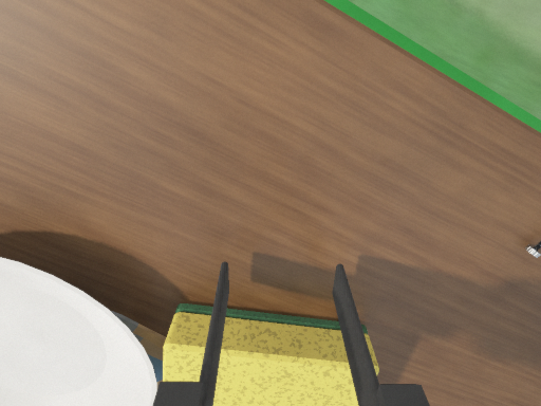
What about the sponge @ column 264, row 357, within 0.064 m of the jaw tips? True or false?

true

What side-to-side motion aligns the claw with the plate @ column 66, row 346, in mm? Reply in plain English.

Lining my fingers up with the plate @ column 66, row 346 takes a sideways move of 132 mm to the left.

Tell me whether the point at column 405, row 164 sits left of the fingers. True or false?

false

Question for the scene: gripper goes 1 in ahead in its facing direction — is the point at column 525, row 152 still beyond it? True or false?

false

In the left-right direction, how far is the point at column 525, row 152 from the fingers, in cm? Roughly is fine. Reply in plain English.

Taken left-right from the claw, the point at column 525, row 152 is located 11 cm to the right.

